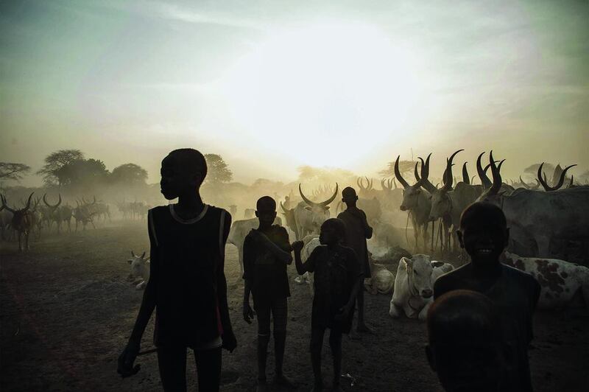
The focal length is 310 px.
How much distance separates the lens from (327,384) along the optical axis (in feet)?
13.2

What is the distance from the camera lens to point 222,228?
7.57 feet

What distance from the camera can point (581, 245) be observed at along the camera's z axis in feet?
26.4

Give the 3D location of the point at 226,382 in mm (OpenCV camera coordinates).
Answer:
(-929, 2545, 4250)

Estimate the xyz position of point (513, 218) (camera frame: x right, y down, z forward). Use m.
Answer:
(5.88, 0.60, 8.37)

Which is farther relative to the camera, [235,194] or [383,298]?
[235,194]

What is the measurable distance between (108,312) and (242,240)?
433 cm

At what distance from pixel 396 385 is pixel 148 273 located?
756cm

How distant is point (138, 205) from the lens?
1742 inches

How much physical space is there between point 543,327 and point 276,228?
5.18 metres

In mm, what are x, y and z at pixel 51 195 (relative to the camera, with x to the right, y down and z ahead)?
(-44931, -68, 57719)

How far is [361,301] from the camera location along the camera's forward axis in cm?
550

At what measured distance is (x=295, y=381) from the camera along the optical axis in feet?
13.6

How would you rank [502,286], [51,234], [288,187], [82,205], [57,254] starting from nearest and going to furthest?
[502,286] < [57,254] < [51,234] < [82,205] < [288,187]

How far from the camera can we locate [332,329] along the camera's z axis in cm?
349

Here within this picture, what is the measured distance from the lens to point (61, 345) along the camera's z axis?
18.2 feet

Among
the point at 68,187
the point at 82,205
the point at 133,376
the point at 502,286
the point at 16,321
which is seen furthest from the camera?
the point at 68,187

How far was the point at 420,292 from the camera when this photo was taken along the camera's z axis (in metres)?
5.51

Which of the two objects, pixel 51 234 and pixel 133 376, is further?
pixel 51 234

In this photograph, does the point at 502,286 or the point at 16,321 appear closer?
the point at 502,286

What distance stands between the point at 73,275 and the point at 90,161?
50701mm

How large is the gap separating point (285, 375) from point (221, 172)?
53126mm

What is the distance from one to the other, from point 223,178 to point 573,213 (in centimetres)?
5158
